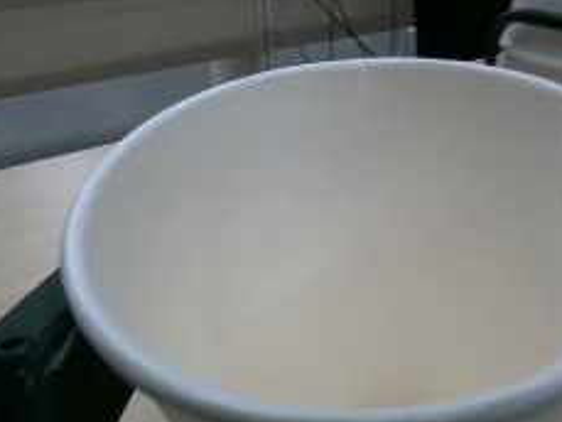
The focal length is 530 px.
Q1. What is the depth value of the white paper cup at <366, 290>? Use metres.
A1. 0.117

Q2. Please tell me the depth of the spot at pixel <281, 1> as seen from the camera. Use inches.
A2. 69.2

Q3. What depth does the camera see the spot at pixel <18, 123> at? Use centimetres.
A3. 219.5

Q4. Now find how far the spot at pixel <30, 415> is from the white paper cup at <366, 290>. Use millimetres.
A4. 72

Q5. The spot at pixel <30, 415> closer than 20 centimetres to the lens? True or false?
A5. true

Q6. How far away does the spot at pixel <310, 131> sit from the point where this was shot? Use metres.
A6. 0.100

